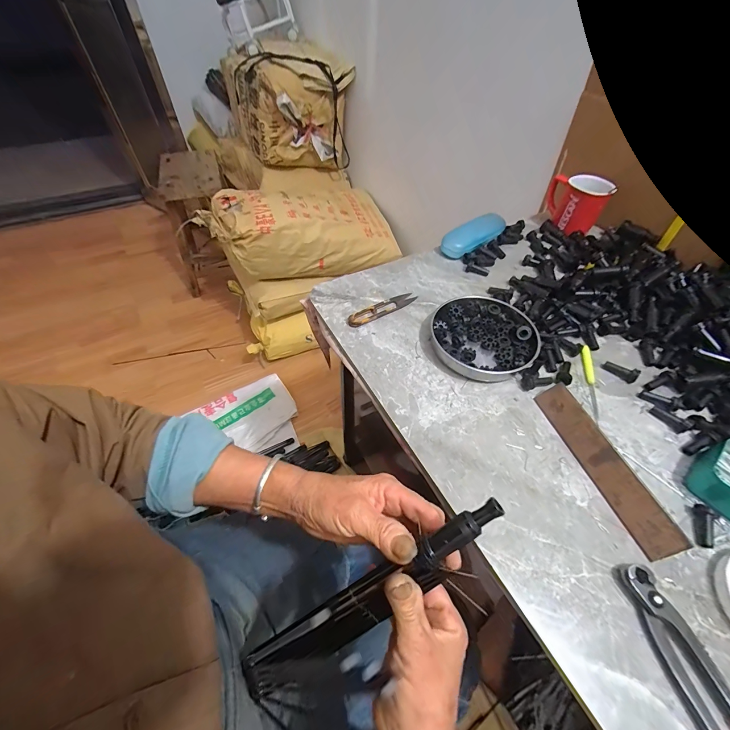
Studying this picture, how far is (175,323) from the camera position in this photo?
5.129 ft

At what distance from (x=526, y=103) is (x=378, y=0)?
73.7 cm

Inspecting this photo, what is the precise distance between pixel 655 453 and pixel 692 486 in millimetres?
41

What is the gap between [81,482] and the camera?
0.198 meters

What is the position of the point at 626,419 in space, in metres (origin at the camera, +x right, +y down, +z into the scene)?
(0.315, 0.065, 0.394)

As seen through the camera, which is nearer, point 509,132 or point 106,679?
point 106,679

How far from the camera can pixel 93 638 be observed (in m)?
0.182

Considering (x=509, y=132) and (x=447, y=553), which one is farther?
(x=509, y=132)

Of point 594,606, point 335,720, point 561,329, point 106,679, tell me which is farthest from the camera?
point 561,329

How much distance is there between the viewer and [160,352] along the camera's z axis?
1470mm

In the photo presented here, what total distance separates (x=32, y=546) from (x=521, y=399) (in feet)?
1.440

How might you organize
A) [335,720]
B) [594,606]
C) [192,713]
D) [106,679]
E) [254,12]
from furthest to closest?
1. [254,12]
2. [335,720]
3. [594,606]
4. [192,713]
5. [106,679]

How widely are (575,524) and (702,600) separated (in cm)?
10.9

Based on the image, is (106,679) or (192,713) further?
(192,713)

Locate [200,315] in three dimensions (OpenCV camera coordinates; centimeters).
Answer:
(-81.6, -24.7, 162.6)

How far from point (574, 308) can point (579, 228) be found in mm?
244

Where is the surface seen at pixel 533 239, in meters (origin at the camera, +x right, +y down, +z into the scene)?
(0.315, -0.235, 0.614)

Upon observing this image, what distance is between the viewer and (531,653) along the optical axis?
82.9 centimetres

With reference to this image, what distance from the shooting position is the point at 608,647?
264 millimetres

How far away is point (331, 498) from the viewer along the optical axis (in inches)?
10.68

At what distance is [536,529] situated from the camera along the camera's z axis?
1.037 ft

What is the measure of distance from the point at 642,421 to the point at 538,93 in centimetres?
160.7

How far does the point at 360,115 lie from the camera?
54.58 inches
